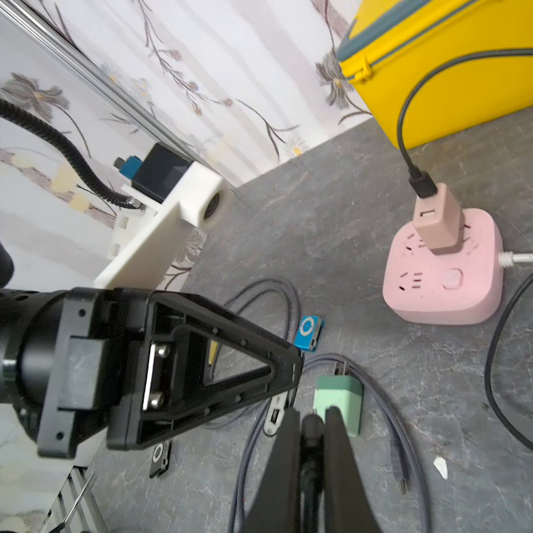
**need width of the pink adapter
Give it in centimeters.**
Roughly 9.9 cm.

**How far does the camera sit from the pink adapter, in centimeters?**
Roughly 25.5 cm.

